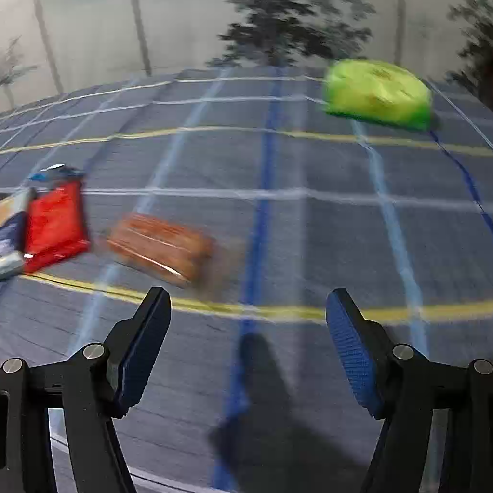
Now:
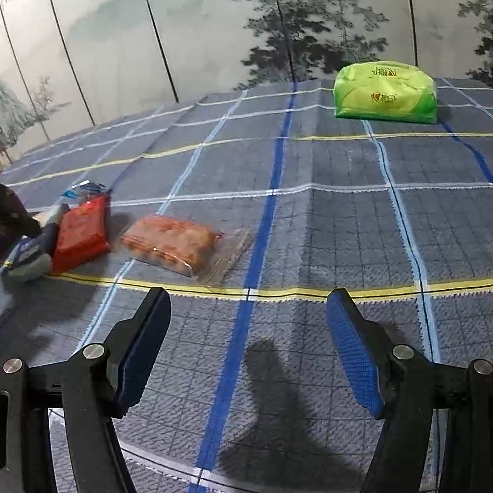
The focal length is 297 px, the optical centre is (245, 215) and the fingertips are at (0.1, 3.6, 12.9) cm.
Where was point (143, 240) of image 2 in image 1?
[129, 245]
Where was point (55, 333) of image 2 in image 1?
[35, 344]
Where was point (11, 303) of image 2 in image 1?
out of view
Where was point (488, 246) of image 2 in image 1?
[473, 270]
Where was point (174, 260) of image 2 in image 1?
[164, 270]
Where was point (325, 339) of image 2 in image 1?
[326, 360]
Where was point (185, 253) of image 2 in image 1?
[177, 262]
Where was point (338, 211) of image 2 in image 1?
[332, 222]
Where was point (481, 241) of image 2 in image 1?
[467, 265]
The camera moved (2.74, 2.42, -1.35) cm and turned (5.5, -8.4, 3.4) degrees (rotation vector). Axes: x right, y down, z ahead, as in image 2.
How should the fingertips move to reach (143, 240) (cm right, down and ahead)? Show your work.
Match in image 1: (129, 245)
Lens distortion: small
Corrected for the turn = (129, 245) rotated by (-5.5, 8.4, -3.4) degrees = (178, 278)
Disparity in y = 278 - 240 = 38 px
Pixels from centre = 278 - 215 = 63 px
Depth = (focal length · move down - pixels from centre · move ahead) / disparity = (297 · 2.42 - 63 · (-1.35)) / 38 = (718.74 - (-85.05)) / 38 = 803.79 / 38 = 21.2 cm
Right of the camera ≈ -7.6 cm
Down from the camera ≈ 1.9 cm
Offset = (right, down, depth) - fingertips = (-7.6, 1.9, 21.2) - (0.1, 3.6, 12.9) = (-7.7, -1.7, 8.3) cm
Between the fingers? no
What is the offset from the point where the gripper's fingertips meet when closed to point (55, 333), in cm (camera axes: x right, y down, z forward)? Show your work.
Match in image 1: (35, 344)
Lens distortion: too large to triangulate
Depth ≈ 17.6 cm
Right of the camera ≈ -14.2 cm
Down from the camera ≈ 8.8 cm
Offset = (right, down, depth) - fingertips = (-14.2, 8.8, 17.6) - (0.1, 3.6, 12.9) = (-14.3, 5.2, 4.7) cm
Between the fingers? no
